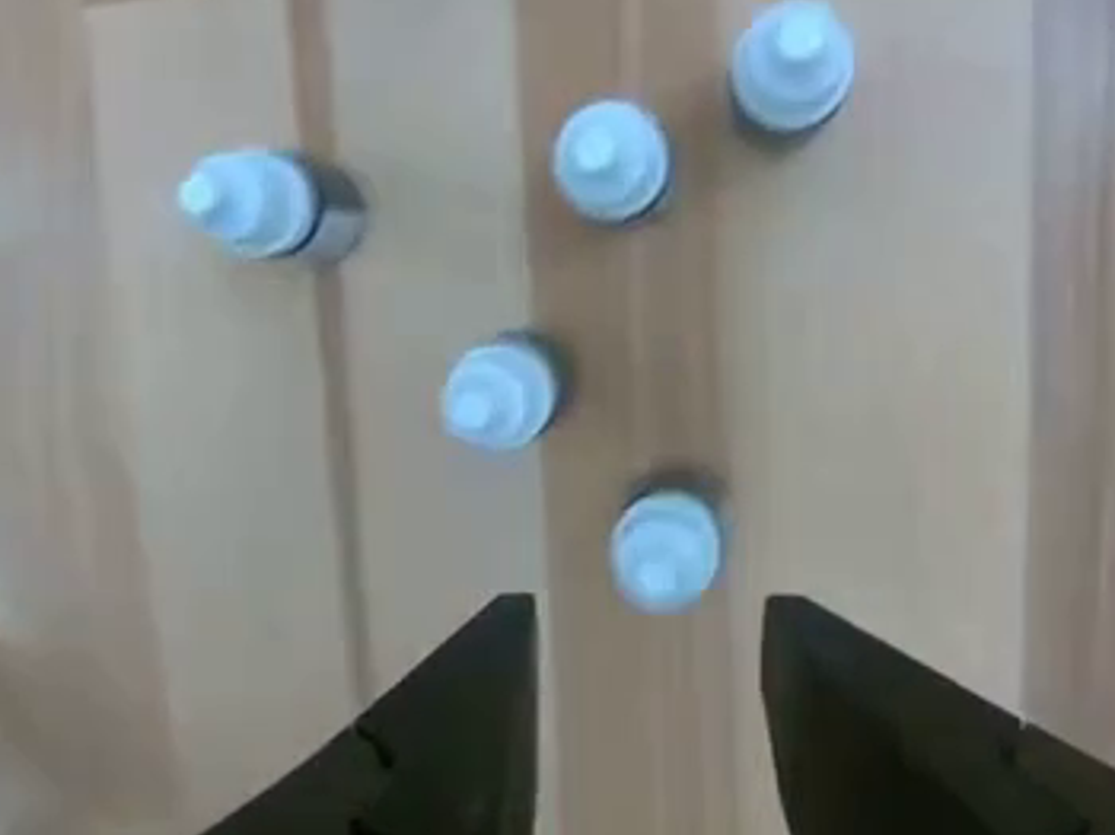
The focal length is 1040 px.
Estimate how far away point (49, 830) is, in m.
0.240
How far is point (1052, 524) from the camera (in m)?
0.188
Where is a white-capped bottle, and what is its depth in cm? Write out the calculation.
Location: (501, 390)
Endpoints: (492, 343), (513, 447)
Size in the image = sqrt((513 - 492)^2 + (447 - 343)^2) = 106 px
Real size ≈ 1.7 cm
Depth = focal length * real size / size in the image = 1040 * 1.7 / 106 = 16.7 cm
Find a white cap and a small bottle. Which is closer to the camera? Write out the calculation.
White cap: pixel (606, 145), depth ≈ 14.7 cm
Small bottle: pixel (275, 205), depth ≈ 16.7 cm
Depths: 14.7 < 16.7
Closer: white cap
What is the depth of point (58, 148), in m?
0.210
